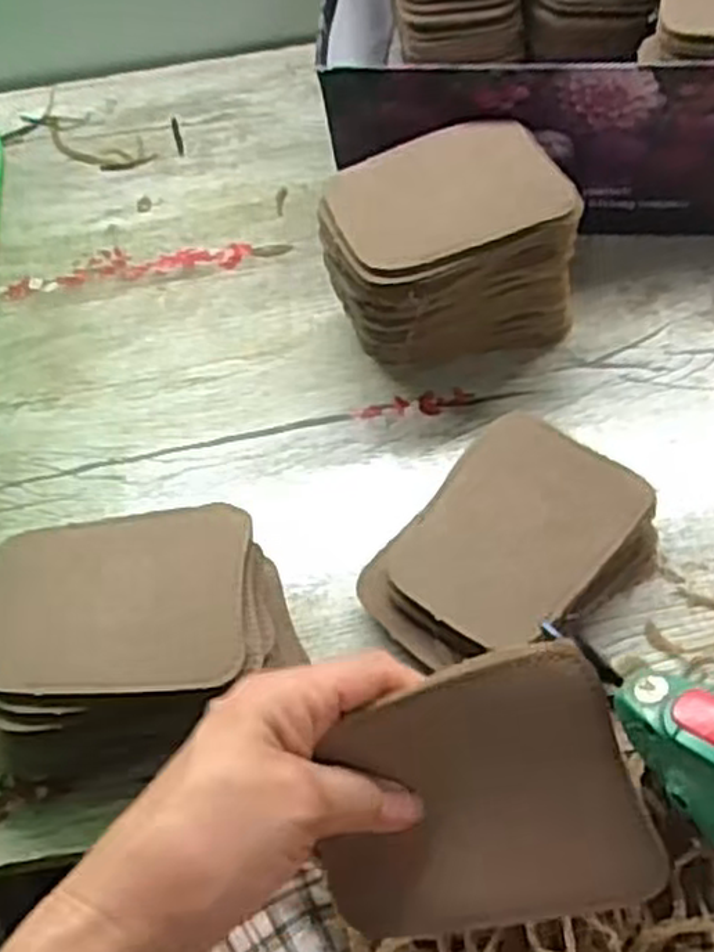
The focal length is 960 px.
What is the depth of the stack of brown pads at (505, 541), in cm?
46.7
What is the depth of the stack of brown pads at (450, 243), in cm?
54.4
